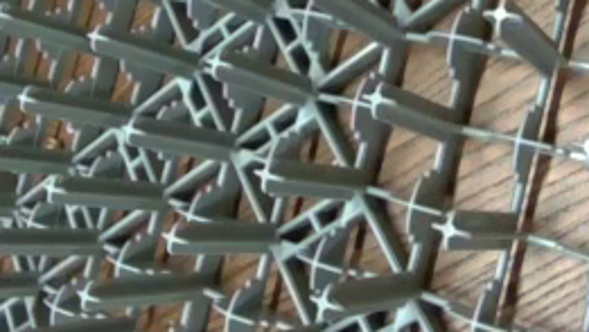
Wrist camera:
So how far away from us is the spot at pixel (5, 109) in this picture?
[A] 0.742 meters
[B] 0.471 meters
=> B
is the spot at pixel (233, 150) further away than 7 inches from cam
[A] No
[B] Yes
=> B
